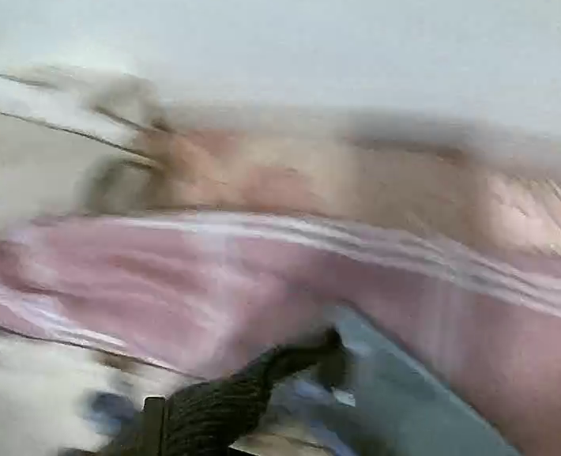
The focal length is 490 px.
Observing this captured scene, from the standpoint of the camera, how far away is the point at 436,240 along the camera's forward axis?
29.4 centimetres

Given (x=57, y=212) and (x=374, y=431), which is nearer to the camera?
(x=374, y=431)

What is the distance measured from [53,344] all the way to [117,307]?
74 millimetres

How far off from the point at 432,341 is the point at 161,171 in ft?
0.814

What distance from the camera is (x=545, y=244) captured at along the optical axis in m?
0.281

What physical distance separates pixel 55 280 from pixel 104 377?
8.4 centimetres

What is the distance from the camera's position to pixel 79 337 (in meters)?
0.337

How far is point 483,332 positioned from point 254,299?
5.74 inches

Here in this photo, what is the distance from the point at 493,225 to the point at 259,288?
16.0 cm

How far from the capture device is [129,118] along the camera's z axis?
0.392m

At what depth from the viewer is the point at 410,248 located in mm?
295

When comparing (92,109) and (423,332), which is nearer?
(423,332)

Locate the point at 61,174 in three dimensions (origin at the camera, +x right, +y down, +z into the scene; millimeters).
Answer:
(-178, -47, 372)

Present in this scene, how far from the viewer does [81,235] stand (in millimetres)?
339

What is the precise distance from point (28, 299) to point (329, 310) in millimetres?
236

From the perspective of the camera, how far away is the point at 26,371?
13.68 inches

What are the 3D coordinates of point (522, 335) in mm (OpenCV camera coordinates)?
(146, 58, 259)

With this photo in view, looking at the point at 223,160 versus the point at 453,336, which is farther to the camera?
the point at 223,160

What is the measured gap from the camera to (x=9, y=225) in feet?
1.199

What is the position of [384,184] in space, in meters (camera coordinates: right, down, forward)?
(0.074, -0.030, 0.337)

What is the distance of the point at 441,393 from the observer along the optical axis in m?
0.257
